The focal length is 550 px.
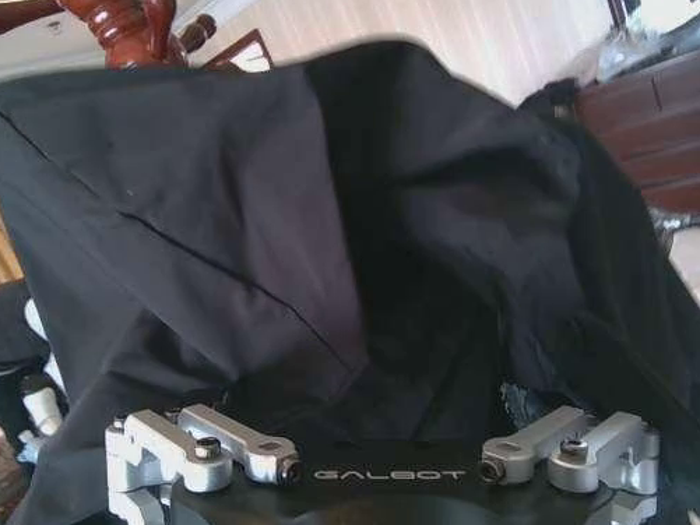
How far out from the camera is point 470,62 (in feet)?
11.348

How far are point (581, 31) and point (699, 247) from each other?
215.0cm

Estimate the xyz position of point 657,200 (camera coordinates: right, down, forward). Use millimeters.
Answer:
(1528, -309, 2729)

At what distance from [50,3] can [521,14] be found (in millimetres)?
3128

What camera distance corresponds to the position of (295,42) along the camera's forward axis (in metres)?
4.109

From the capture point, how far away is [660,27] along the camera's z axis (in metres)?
2.537

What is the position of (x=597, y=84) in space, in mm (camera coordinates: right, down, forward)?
(1220, -880, 2711)

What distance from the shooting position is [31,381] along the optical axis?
7.145 feet

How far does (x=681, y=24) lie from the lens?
2.442m

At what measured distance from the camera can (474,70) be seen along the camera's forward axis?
11.280 ft

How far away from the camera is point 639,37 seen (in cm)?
259.2

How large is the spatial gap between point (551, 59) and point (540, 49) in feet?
0.286

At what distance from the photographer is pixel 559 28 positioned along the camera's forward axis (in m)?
3.094

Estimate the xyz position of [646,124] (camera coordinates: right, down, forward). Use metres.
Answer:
(1.429, -0.665, 2.649)

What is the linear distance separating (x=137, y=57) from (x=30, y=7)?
12.0cm

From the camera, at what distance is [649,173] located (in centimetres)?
274.3
